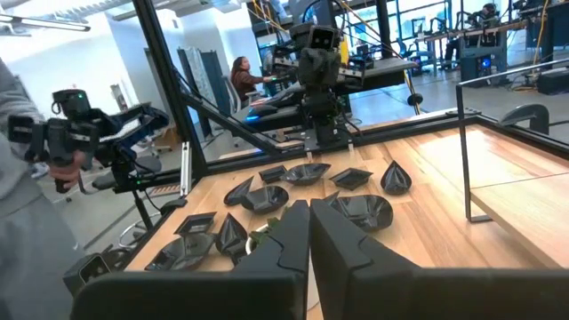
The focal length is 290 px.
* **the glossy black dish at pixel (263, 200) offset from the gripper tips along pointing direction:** 377 millimeters
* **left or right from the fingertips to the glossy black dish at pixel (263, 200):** Left
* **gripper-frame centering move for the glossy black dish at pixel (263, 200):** 48 millimeters left and 196 millimeters down
